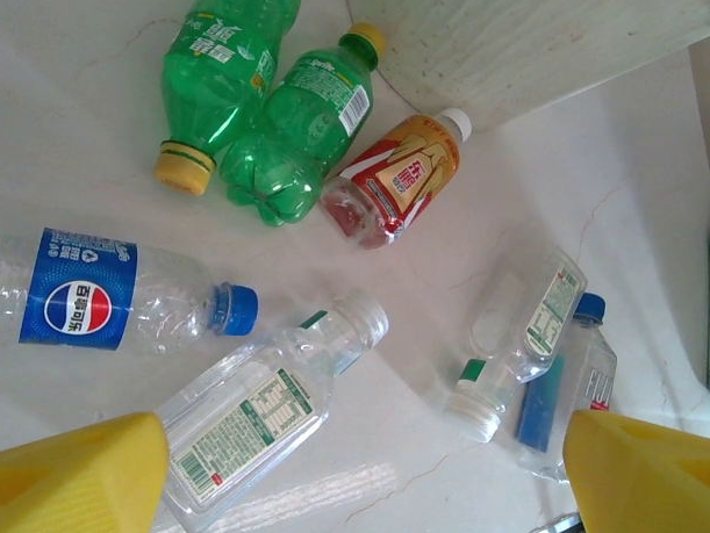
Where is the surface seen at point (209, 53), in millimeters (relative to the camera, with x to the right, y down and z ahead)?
(-80, -118, 251)

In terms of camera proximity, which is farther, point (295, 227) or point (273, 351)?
point (295, 227)

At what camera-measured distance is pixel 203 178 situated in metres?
0.262

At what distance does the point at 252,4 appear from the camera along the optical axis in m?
0.268

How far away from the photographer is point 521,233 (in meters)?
0.428

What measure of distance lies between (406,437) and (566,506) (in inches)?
7.56

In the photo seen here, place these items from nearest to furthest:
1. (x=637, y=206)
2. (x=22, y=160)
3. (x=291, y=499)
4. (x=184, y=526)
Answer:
(x=184, y=526) < (x=22, y=160) < (x=291, y=499) < (x=637, y=206)

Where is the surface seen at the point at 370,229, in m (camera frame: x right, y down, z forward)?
(0.010, -0.025, 0.307)

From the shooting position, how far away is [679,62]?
62.0cm

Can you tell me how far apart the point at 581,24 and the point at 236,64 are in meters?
0.198

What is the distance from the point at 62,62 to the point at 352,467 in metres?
0.317

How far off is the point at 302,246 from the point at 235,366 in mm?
106

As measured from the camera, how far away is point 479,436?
32.9cm

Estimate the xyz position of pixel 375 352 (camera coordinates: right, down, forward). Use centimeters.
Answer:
(1.6, 6.4, 34.0)

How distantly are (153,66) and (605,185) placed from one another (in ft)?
1.510

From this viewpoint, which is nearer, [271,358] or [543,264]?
[271,358]

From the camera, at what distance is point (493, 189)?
1.372 feet

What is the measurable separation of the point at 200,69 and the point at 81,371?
0.590 feet

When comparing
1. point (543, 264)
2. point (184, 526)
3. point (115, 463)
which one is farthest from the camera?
point (543, 264)

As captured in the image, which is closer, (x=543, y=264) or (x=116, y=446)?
(x=116, y=446)

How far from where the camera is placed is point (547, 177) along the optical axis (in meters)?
0.457

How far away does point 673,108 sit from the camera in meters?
0.594

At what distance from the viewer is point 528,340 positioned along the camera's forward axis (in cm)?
33.4
